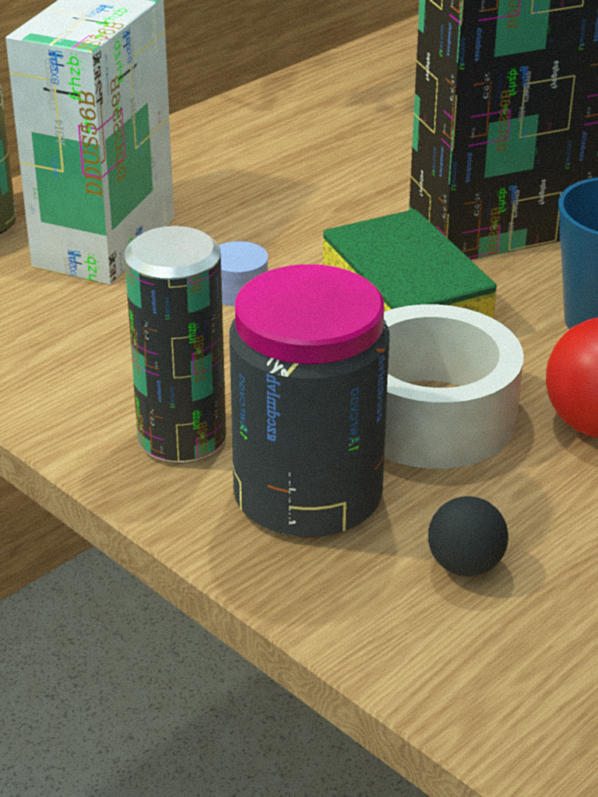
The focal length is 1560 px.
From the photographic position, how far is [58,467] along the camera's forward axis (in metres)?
0.912

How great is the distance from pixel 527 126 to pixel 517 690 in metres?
0.442

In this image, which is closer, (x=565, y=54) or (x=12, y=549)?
(x=565, y=54)

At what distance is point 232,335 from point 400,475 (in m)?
0.150

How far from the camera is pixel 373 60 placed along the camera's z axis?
4.552ft

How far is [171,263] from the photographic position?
0.840 metres

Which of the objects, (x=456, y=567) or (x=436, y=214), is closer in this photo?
(x=456, y=567)

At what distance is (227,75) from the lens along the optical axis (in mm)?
1714

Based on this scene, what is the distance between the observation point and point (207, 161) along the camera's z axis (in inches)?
48.34

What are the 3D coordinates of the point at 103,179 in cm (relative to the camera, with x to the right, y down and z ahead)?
(-12.9, -14.5, 103.1)

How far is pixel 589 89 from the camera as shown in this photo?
1.061 m

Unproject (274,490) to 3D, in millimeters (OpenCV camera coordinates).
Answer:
(-13, 50, 840)

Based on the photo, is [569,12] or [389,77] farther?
[389,77]

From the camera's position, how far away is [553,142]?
107.5 cm

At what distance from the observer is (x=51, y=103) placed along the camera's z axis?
3.315 ft

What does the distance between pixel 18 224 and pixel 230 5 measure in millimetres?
617

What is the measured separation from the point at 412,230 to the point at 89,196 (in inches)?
8.62
